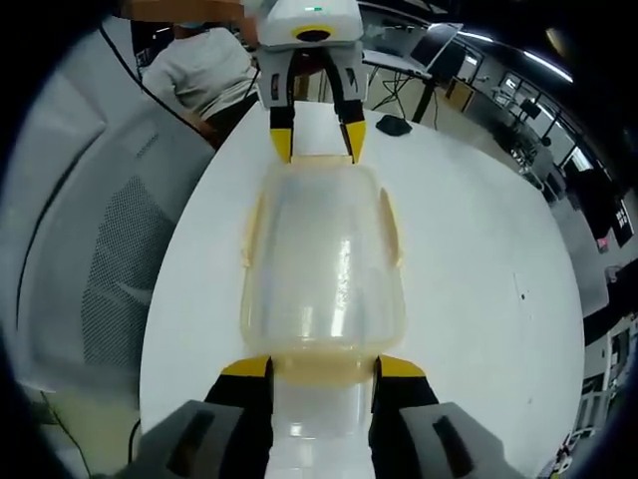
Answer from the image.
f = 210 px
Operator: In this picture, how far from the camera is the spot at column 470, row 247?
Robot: Around 28.0 centimetres
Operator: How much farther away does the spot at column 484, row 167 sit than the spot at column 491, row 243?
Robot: Around 13.7 centimetres
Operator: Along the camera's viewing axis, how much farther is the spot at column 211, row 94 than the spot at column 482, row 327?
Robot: Around 34.9 centimetres
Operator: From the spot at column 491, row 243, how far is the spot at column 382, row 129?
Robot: Around 33.6 centimetres
